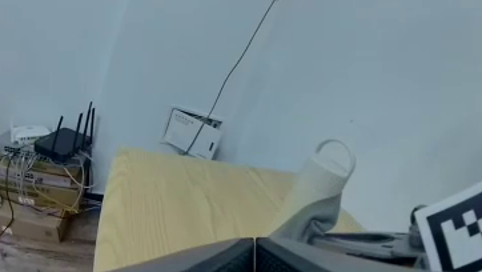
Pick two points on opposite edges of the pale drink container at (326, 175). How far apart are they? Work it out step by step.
Real size ≈ 6.5 cm
Edges: (294, 182), (340, 207)
Apparent size = √((340 − 294)² + (207 − 182)²) = 52 px
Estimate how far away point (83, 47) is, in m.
0.734
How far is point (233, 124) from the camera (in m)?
1.133
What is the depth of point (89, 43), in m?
0.741
